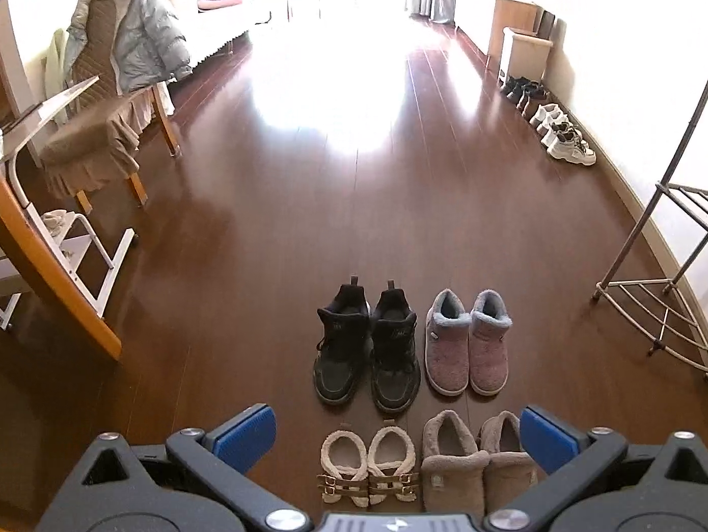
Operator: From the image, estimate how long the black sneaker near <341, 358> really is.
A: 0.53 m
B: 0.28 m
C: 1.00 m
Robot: B
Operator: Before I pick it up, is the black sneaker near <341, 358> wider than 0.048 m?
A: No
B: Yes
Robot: B
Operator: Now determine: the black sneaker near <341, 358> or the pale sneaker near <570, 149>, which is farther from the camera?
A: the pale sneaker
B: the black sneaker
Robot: A
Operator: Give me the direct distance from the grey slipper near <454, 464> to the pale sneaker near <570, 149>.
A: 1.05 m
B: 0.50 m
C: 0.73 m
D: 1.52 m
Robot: D
